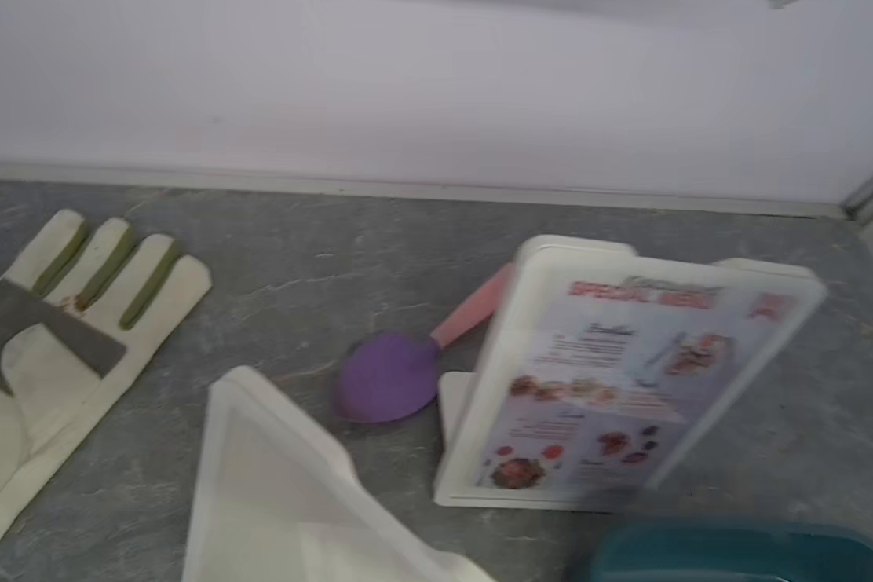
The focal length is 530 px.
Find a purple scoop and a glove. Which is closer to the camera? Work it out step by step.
Purple scoop: at (389, 373), depth ≈ 44.4 cm
Glove: at (2, 399), depth ≈ 38.5 cm
Compare the depths: 38.5 < 44.4
Answer: glove
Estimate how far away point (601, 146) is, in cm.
56.8
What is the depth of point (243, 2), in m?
0.416
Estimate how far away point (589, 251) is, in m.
0.258
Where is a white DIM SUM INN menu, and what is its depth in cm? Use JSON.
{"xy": [625, 346], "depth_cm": 30.0}
